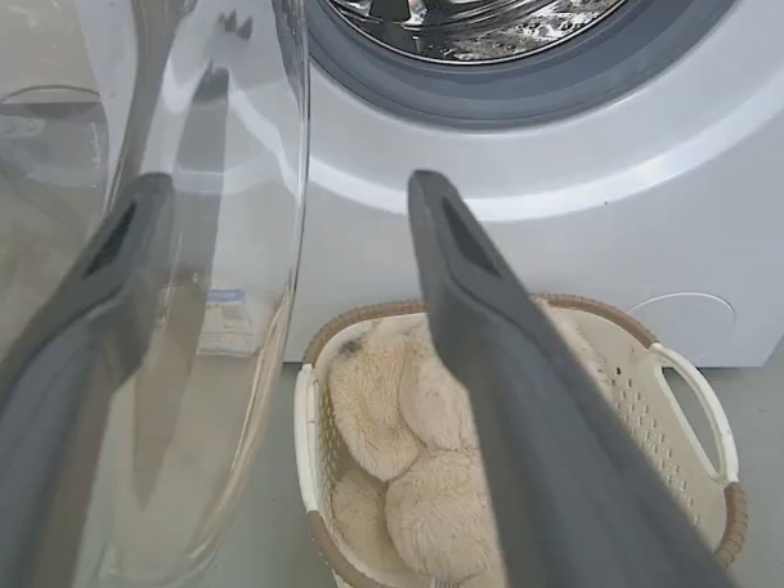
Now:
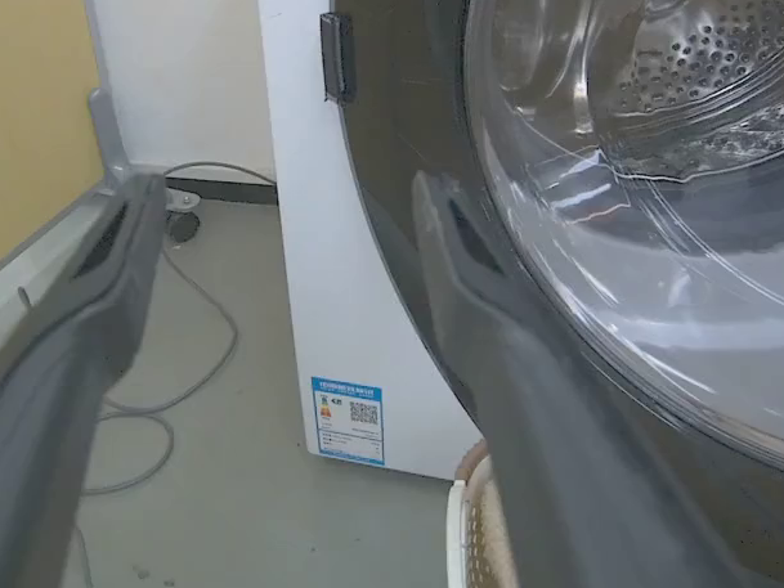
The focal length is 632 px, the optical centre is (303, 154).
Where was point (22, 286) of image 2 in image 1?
out of view
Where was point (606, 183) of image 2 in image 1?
[421, 73]
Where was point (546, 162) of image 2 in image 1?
[358, 56]
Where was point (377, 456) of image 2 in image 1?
[239, 352]
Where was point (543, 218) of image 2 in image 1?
[366, 112]
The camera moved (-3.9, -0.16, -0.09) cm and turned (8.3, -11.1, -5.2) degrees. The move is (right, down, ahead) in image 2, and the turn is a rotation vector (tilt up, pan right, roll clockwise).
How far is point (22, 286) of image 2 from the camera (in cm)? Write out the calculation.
In image 1: out of view, so can't triangulate
Depth ≈ 103.7 cm
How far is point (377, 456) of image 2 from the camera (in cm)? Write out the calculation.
In image 1: (239, 352)
Lens distortion: small
Corrected for the turn = (239, 352) rotated by (-8.3, 11.1, 5.2) degrees = (339, 456)
Disparity in x = 339 - 377 = -38 px
Pixels from centre = 339 - 303 = 36 px
Depth = (focal length × move right - pixels from centre × move ahead) / disparity = (632 × (-3.9) - 36 × (-0.09)) / (-38) = (-2464.8 - (-3.24)) / (-38) = -2461.56 / (-38) = 64.8 cm
